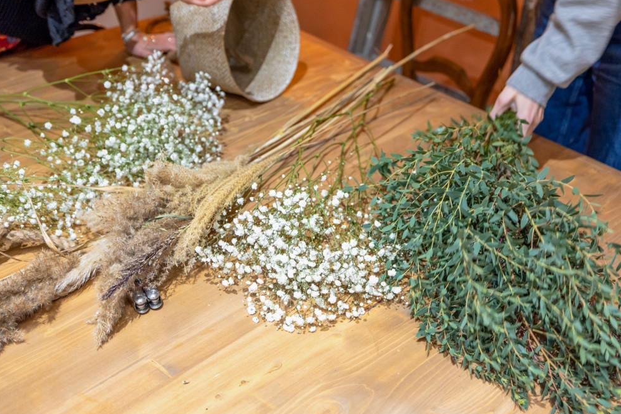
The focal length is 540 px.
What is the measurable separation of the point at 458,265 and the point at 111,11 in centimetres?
283

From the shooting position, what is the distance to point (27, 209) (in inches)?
42.0

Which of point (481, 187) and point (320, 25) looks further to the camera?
point (320, 25)

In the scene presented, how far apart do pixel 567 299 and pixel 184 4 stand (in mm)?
1099

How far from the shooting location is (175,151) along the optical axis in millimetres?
1238

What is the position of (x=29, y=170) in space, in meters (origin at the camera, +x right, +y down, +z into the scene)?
(-0.62, -0.08, 1.21)

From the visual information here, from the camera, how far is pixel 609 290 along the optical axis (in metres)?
0.73

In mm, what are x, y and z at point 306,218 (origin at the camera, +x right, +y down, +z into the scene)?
(-7, 21, 1031)

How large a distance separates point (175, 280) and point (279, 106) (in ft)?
2.16

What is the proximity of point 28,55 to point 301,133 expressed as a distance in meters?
0.90

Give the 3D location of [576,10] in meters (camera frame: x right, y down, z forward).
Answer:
(0.51, -0.38, 1.04)

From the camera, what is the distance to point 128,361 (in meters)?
0.86

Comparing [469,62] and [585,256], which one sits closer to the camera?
[585,256]

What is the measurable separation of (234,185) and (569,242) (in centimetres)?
61

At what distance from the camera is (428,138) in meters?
1.14

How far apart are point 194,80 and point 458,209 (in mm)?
878

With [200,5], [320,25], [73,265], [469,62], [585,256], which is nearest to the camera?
[585,256]

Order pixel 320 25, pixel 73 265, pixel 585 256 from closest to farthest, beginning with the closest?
pixel 585 256 < pixel 73 265 < pixel 320 25

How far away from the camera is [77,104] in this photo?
1.36 m

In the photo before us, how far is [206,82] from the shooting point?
1.38 m

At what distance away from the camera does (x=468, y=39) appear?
8.26ft

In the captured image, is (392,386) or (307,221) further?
(307,221)

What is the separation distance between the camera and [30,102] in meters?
1.31
